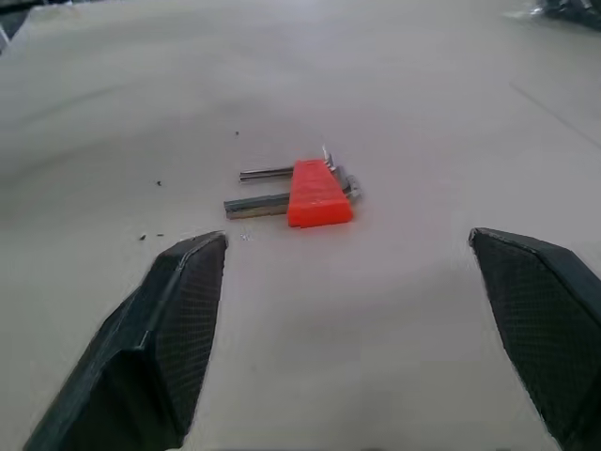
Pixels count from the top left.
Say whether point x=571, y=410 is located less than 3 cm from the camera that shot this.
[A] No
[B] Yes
[A]
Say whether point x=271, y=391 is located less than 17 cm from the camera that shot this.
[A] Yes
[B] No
[A]
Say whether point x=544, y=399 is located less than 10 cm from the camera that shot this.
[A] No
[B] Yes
[B]
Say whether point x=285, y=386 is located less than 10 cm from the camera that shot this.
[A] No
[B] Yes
[B]
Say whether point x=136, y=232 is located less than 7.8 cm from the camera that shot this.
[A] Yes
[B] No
[B]
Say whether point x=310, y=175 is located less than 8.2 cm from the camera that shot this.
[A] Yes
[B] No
[B]
